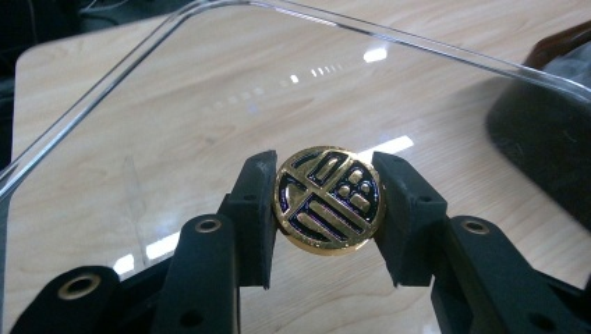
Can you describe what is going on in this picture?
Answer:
A black two-fingered gripper is holding a small round gold-and-dark object between its fingertips. Below it is a light wood-grain tabletop with a clear, rounded-corner tray or sheet on it. A dark object sits at the right edge, and bright lights reflect off the clear surface.
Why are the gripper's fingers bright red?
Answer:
They aren't red; they're black.
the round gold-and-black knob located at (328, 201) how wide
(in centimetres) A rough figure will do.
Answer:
3cm
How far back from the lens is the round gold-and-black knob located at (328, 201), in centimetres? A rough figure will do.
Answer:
9cm
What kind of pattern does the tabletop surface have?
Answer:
A light wood grain.
